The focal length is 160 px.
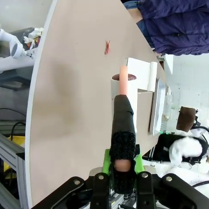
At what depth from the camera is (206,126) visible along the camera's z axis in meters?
1.089

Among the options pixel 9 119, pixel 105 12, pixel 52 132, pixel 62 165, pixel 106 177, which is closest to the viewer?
pixel 106 177

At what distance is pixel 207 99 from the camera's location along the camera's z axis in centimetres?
335.4

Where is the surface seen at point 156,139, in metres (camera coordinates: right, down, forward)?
(0.420, 0.278, 1.200)

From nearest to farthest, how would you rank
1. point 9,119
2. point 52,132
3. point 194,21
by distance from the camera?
1. point 52,132
2. point 194,21
3. point 9,119

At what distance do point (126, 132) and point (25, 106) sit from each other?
1126 millimetres

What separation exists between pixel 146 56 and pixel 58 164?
630 mm

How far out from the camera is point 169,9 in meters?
0.624

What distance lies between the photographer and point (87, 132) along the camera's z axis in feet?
1.208

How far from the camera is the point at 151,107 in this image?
35.48 inches

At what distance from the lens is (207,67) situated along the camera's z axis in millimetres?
3365

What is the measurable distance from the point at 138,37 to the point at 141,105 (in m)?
0.311

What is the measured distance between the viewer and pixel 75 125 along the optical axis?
32.9 cm

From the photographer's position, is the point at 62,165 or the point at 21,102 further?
the point at 21,102

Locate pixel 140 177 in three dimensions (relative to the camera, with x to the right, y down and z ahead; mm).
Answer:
(24, 49, 97)

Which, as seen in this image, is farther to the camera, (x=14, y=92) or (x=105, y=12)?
(x=14, y=92)

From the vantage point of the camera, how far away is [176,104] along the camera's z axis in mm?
3819

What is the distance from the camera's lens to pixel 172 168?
102.7 centimetres

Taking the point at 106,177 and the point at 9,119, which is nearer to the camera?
the point at 106,177

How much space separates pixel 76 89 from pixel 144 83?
0.969 feet

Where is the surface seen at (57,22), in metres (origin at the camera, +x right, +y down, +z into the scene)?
(-0.085, -0.146, 0.248)

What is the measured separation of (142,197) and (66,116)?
0.243 metres

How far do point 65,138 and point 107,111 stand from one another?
0.568 ft
